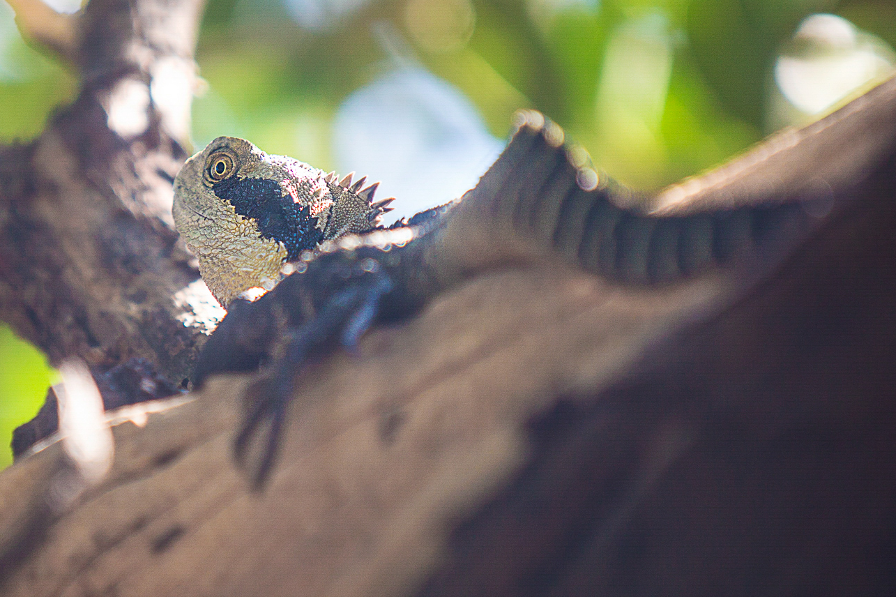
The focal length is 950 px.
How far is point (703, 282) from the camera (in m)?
0.220
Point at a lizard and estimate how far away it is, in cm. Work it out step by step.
Location: (390, 272)
Opposite edges: (206, 277), (814, 205)
Span in pixels = sqrt((814 - 206)^2 + (277 - 205)^2) = 612 px
Physical span ≈ 17.0 cm
Depth = focal length * physical span / span in pixels = 950 * 17.0 / 612 = 26.4 cm
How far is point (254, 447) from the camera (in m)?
0.240
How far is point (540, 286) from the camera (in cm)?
24.5
